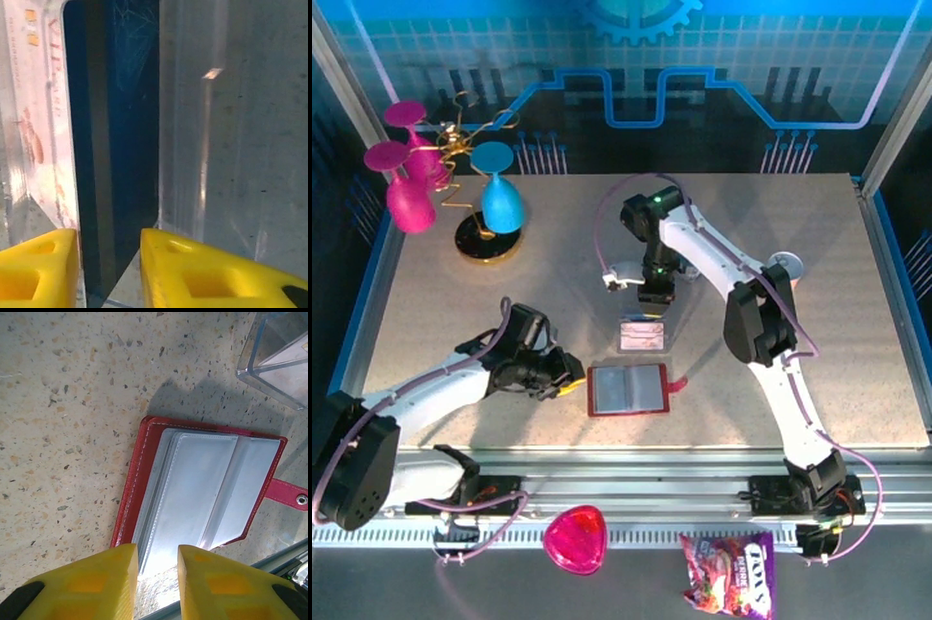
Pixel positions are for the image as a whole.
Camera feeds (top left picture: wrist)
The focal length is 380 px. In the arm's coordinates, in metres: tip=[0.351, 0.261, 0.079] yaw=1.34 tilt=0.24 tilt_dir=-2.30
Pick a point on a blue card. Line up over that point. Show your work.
Blue card: at (117, 113)
Spot straight below the gripper: (120, 209)
Offset right in the image ≈ -0.002 m
Offset up in the image ≈ 0.026 m
Image right, in the arm's axes = (cos(yaw), sin(yaw)) = (cos(1.34), sin(1.34)) = (0.229, 0.973)
Image up, in the arm's axes = (-sin(yaw), cos(yaw)) = (-0.973, 0.229)
Move = offset right · image right + offset up · image up = -0.002 · (0.229, 0.973) + 0.026 · (-0.973, 0.229) = (-0.026, 0.004) m
New position = tip + move = (0.351, 0.261) + (-0.026, 0.004) = (0.325, 0.265) m
Distance to move = √((-0.026)² + 0.004²) = 0.026 m
Lined up to begin with (within 0.02 m)? 0.026 ≥ 0.02, so no
